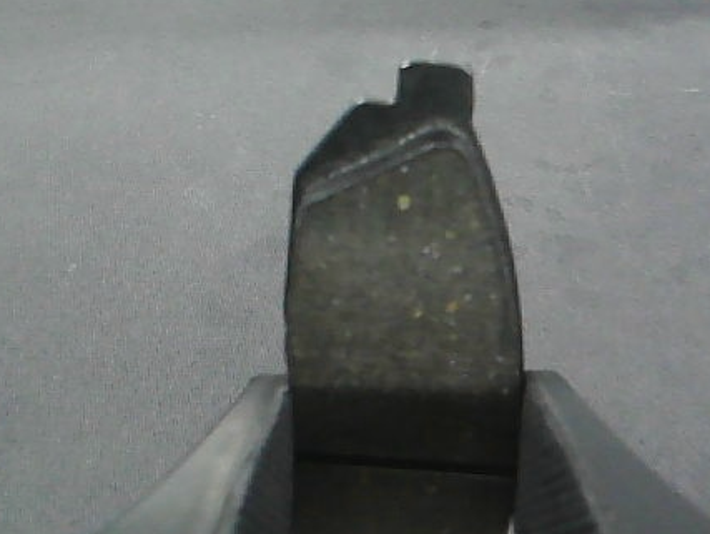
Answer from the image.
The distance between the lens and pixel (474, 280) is 12 centimetres.
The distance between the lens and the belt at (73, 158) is 51 centimetres.
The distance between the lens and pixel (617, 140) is 50 centimetres.
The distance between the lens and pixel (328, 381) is 12 centimetres.
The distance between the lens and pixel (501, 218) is 12 centimetres.
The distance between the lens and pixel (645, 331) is 39 centimetres.
